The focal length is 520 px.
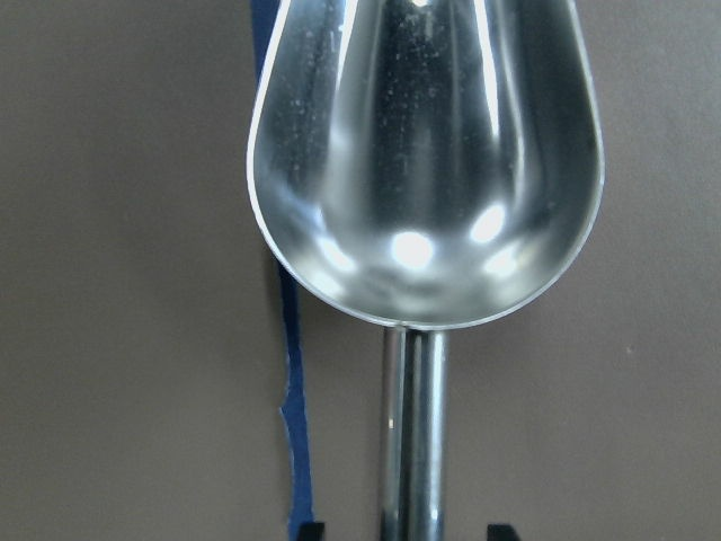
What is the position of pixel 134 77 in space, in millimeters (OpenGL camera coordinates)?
(-82, 69, -187)

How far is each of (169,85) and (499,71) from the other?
115mm

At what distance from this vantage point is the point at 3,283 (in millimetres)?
192

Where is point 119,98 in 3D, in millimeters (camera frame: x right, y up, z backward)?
(-87, 61, -188)

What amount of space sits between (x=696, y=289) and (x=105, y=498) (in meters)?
0.230

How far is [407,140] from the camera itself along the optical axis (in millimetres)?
165

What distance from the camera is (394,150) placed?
163 mm

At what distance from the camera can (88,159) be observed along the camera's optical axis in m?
0.189

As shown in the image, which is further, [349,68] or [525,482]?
[525,482]

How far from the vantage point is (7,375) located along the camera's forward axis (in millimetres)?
194

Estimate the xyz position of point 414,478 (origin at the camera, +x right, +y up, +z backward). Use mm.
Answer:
(18, -74, -184)

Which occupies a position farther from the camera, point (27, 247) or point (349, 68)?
point (27, 247)

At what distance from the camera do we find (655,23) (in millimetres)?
182

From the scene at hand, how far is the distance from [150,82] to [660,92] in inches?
7.14

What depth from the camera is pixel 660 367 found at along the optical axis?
0.187m

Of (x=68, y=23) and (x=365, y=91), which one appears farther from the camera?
(x=68, y=23)

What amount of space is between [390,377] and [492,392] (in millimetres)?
38

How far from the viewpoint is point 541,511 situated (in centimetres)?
19.1

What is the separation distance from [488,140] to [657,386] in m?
0.109

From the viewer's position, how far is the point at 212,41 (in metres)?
0.186

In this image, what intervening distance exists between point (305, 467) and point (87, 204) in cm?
12.5
